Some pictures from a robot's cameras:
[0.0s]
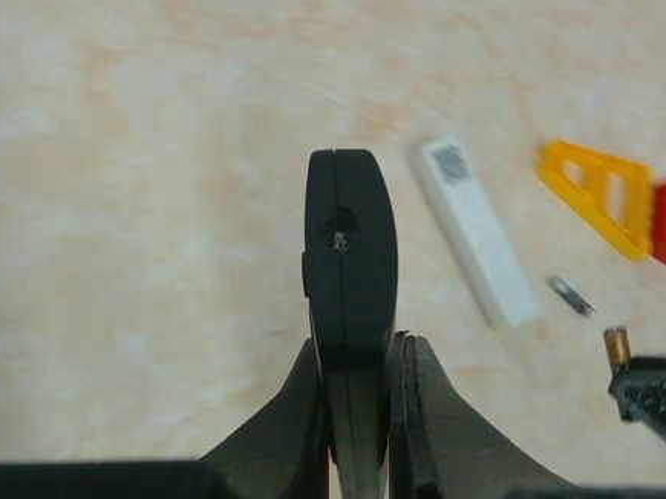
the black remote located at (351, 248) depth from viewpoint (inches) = 3.9
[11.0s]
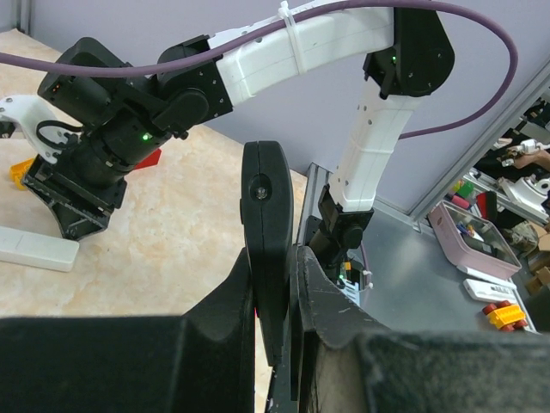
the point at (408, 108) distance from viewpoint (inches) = 17.5
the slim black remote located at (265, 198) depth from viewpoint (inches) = 4.0
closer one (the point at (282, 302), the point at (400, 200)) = point at (282, 302)
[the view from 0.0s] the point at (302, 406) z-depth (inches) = 4.2
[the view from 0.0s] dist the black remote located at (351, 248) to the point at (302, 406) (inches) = 1.1
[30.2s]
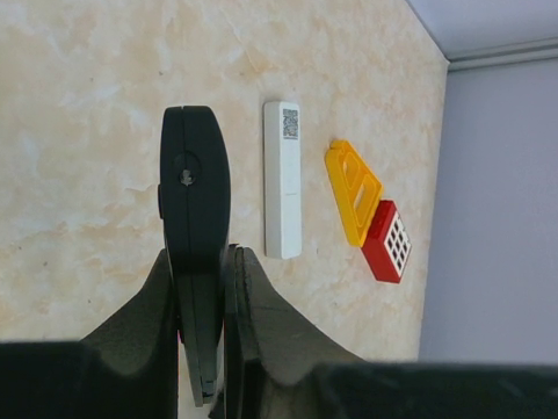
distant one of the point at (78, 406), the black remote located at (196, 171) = black remote located at (196, 171)
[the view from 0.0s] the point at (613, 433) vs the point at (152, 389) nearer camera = point at (152, 389)
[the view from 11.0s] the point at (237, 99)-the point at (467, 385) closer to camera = point at (467, 385)
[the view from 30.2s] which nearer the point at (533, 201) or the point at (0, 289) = point at (0, 289)
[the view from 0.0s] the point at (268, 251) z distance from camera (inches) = 17.1
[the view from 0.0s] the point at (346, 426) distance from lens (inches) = 4.3
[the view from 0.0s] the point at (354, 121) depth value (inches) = 19.4
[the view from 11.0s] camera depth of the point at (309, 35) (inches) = 14.2
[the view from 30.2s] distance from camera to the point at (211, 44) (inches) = 16.4
